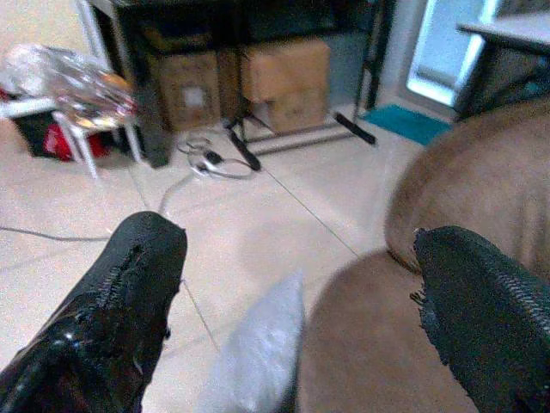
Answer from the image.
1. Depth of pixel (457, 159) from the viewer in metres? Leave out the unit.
0.57
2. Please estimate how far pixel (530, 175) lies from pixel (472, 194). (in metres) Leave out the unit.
0.09
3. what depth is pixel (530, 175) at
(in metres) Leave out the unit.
0.54
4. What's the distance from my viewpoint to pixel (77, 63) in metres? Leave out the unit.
1.48
